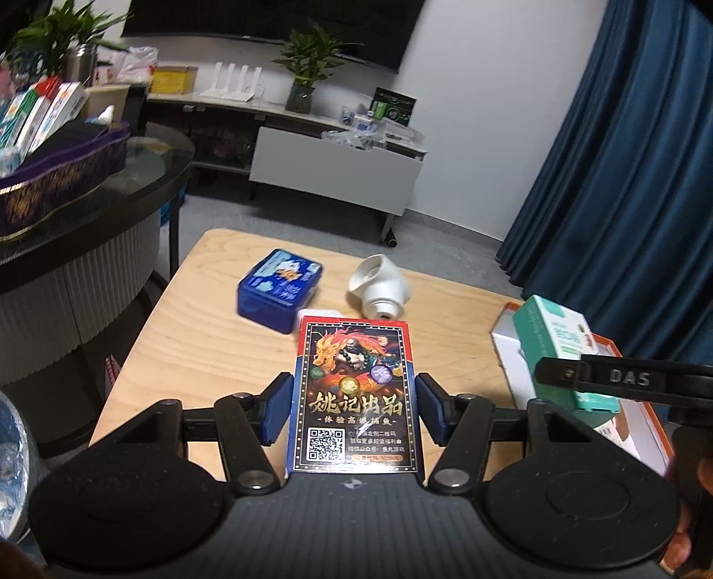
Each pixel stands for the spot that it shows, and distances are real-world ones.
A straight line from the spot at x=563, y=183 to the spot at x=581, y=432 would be 1661 millimetres long.
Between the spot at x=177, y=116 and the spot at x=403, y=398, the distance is 1394 millimetres.
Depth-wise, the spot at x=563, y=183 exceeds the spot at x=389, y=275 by 958 millimetres.
